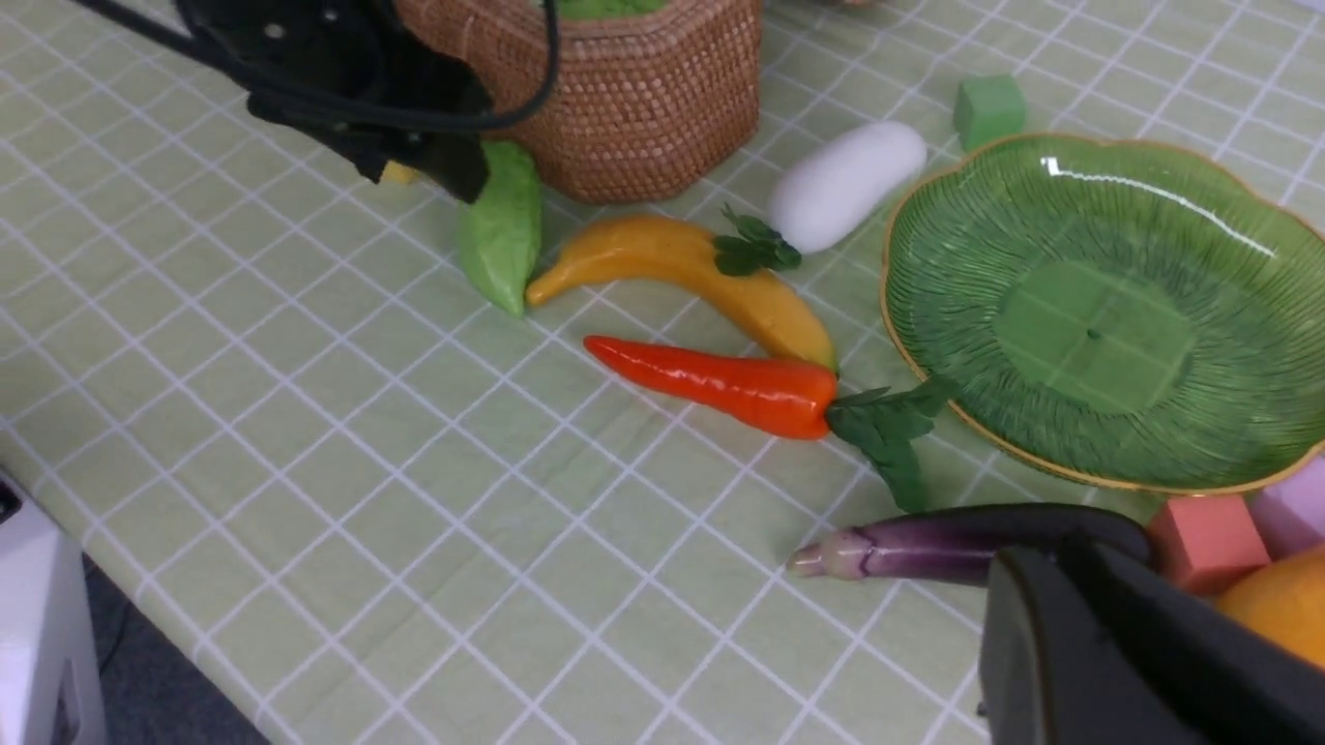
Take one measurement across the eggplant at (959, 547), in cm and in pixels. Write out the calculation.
True size ≈ 16.3 cm
Edge pixels: (787, 562), (1145, 531)
Size in the image = √((1145 - 787)² + (562 - 531)²) = 359 px
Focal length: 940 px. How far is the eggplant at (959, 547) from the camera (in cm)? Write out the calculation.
Distance = focal length × true size / size in the image = 940 × 16.3 / 359 = 42.7 cm
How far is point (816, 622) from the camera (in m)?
0.449
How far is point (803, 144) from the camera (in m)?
0.646
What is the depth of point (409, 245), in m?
0.606
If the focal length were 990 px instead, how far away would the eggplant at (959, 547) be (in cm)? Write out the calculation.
Distance = focal length × true size / size in the image = 990 × 16.3 / 359 = 44.9 cm
